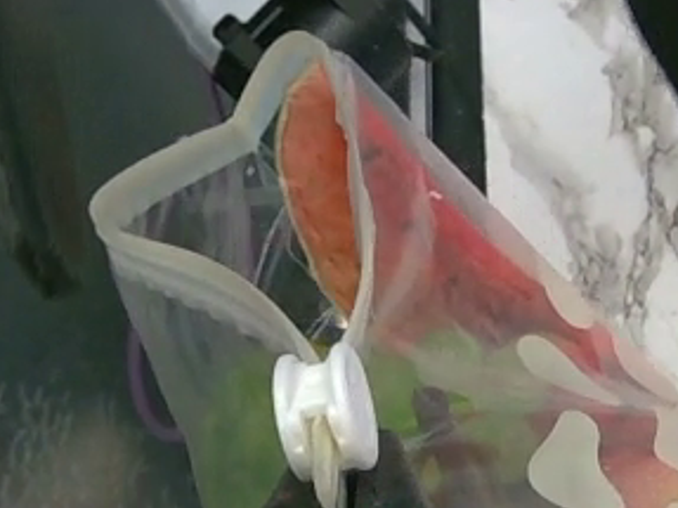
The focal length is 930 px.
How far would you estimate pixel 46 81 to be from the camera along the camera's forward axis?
0.112 m

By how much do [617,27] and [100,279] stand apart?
0.343 meters

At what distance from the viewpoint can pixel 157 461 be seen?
506 millimetres

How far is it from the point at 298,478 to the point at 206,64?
0.359m

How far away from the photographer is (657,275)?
0.474m

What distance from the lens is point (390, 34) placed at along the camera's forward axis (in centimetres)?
43.4

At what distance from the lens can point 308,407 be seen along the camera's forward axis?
116mm

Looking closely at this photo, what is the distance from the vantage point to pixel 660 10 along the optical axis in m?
0.111

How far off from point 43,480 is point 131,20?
0.317m

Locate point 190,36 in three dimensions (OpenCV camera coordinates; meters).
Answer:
(-0.068, -0.099, 0.438)

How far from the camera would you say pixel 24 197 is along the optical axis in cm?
9.5

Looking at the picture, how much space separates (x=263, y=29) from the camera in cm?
42.2

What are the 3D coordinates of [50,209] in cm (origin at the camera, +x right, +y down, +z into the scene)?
(-3.0, -0.5, 10.0)

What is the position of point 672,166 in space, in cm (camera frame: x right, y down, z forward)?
(18.2, -4.8, 49.9)

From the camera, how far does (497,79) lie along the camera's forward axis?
0.556 metres

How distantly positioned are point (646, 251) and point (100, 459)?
0.319 m
